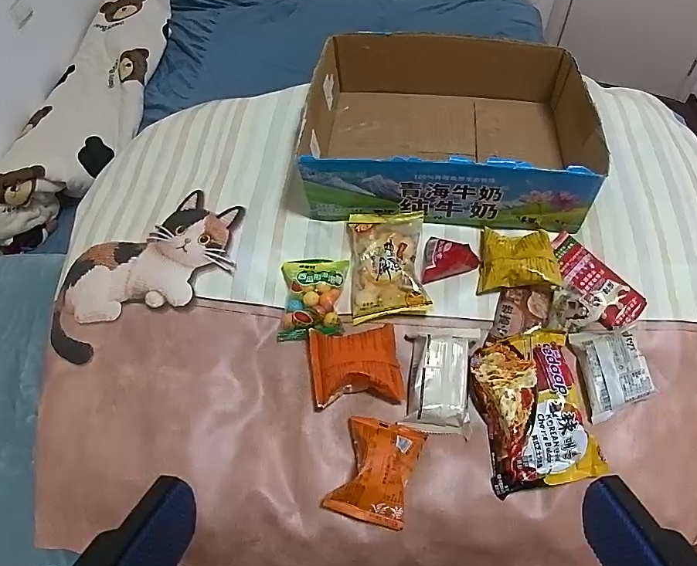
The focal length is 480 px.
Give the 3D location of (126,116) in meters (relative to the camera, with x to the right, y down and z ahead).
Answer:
(-0.595, -0.455, 1.123)

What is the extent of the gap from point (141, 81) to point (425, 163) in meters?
1.071

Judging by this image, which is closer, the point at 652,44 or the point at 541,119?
the point at 541,119

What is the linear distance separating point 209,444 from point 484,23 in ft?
4.838

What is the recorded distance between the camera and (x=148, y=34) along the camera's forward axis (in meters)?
1.247

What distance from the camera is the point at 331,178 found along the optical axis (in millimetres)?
534

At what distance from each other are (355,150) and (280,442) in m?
0.409

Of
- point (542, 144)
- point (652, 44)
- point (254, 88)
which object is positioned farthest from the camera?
point (652, 44)

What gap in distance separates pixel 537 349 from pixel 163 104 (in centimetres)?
116.3

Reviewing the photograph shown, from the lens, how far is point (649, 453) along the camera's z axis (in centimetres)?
43.3

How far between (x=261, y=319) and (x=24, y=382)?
0.560m

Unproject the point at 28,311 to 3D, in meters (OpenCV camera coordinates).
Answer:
(-0.648, 0.037, 0.803)

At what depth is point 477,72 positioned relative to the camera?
646 mm

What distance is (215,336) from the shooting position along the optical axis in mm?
536

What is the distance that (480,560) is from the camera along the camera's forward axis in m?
0.437

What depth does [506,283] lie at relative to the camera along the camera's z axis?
0.543 meters

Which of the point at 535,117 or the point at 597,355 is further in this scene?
the point at 535,117

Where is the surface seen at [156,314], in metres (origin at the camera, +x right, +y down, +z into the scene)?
(-0.234, 0.034, 0.546)

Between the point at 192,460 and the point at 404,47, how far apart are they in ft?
1.983

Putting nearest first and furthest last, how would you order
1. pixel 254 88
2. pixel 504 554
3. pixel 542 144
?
pixel 504 554
pixel 542 144
pixel 254 88

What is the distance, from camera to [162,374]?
0.515m

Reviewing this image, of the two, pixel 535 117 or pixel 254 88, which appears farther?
pixel 254 88

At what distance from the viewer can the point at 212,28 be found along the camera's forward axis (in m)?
1.373
